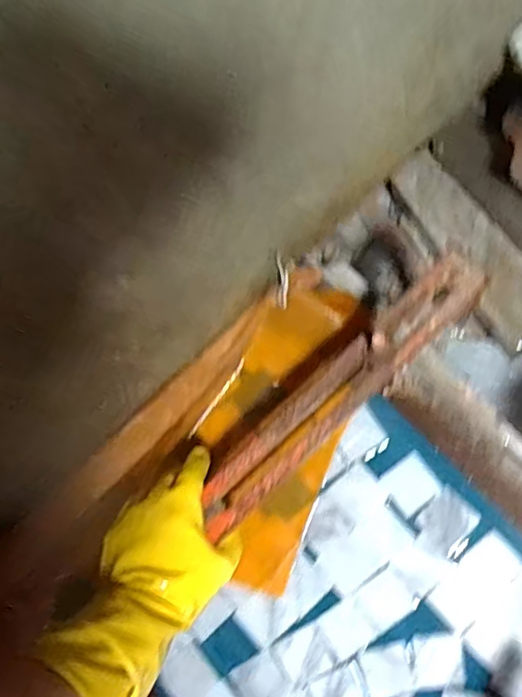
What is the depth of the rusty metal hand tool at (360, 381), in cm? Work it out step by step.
Edge pixels: (203, 519), (474, 267)
True size parallel to the image plane ≈ 31.2 cm
Size in the image = √((474 - 203)² + (519 - 267)²) = 370 px
Focal length ≈ 600 px
Distance from the camera = focal length × true size / size in the image = 600 × 31.2 / 370 = 50.6 cm
